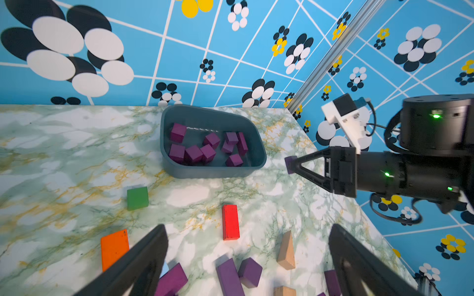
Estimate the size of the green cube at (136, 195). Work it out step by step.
Real size ≈ 3.3 cm
Opposite edges: (136, 188), (138, 208)
Size in pixels = √((138 - 136)² + (208 - 188)²) = 20 px
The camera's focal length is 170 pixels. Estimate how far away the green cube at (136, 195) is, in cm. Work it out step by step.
Distance from the camera = focal length × real size / size in pixels = 170 × 3.3 / 20 = 28.1 cm
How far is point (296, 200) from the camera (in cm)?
47.4
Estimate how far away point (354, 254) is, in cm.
7.4
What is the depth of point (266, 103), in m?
0.740
